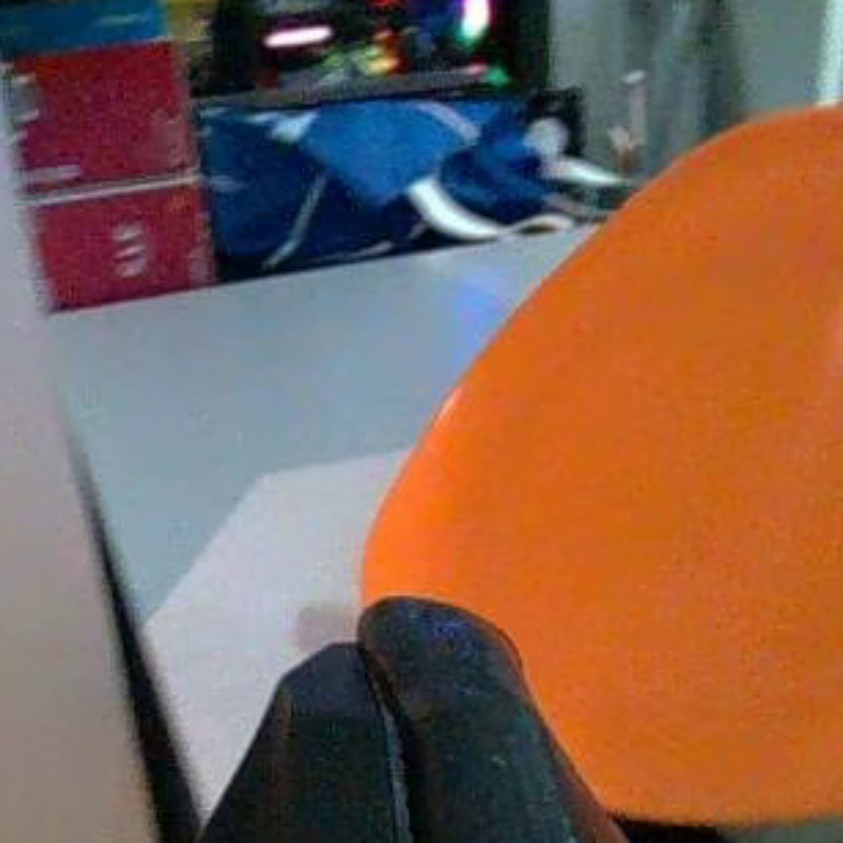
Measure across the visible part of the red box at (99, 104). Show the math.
True span ~ 10.1 cm
Endpoints: (92, 50), (110, 183)
Span in the image = sqrt((110 - 92)**2 + (183 - 50)**2) = 134 px
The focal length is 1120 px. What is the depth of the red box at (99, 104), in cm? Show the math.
Depth = focal length * true span / span in the image = 1120 * 10.1 / 134 = 84.4 cm
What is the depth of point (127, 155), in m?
0.91
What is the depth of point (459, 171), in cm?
107.4
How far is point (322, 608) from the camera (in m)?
0.43
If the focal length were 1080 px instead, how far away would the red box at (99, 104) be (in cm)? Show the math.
Depth = focal length * true span / span in the image = 1080 * 10.1 / 134 = 81.4 cm
